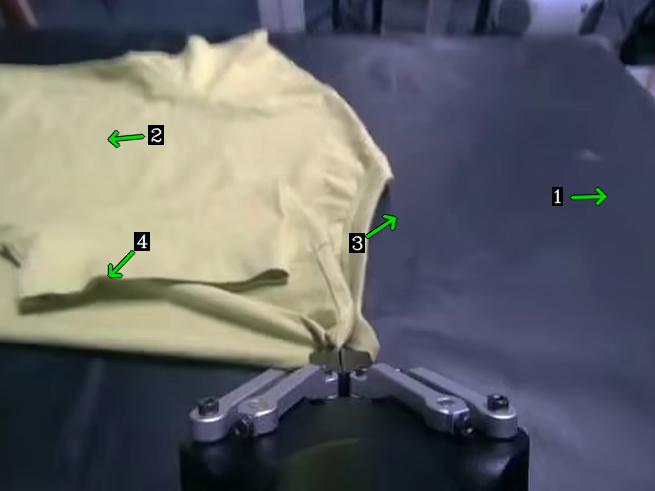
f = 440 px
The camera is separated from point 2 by thirty-six centimetres.
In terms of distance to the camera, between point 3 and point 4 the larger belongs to point 3.
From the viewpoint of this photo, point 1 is thirty-four centimetres away.
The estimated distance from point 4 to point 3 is nineteen centimetres.
